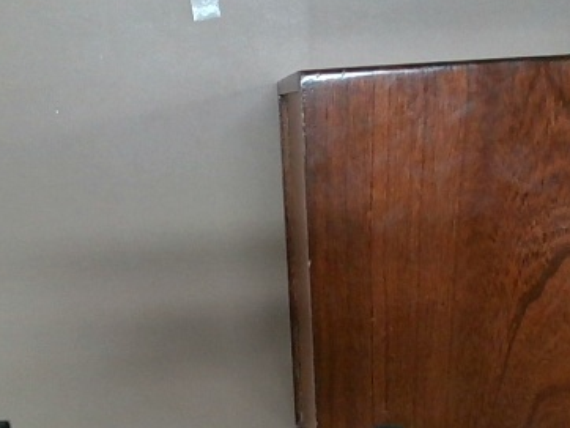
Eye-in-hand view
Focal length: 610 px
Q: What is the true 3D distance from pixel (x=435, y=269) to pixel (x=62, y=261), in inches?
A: Taking depth into account, pixel (x=435, y=269) and pixel (x=62, y=261) are 14.0 in apart.
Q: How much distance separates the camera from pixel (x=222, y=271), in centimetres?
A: Relative to the camera, pixel (x=222, y=271) sits at a depth of 57.9 cm.
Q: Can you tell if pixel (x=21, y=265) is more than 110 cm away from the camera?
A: no
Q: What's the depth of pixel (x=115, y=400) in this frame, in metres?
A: Relative to the camera, pixel (x=115, y=400) sits at a depth of 0.592 m.
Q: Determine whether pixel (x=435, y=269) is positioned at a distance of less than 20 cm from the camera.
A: no
